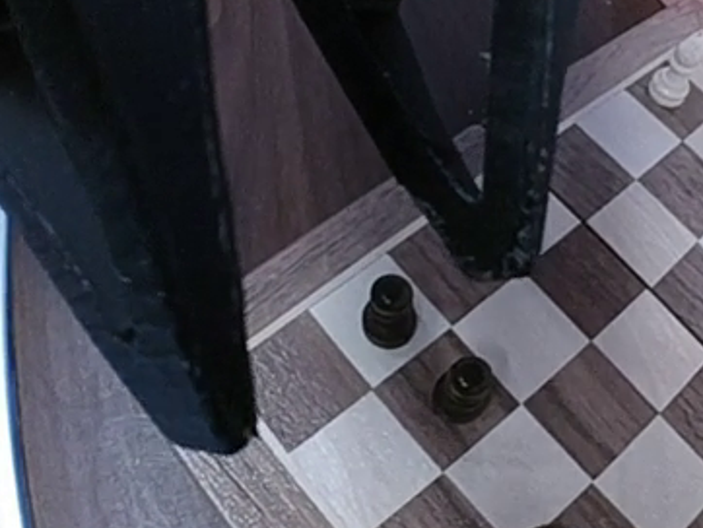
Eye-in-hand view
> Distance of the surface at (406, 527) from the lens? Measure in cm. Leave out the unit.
16.7
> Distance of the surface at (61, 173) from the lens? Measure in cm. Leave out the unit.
7.1
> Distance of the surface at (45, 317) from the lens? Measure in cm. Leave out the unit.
22.2
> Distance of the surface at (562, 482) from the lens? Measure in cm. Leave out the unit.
17.0
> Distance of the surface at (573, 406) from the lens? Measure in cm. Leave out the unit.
18.0
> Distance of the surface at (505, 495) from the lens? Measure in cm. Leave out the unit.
17.0
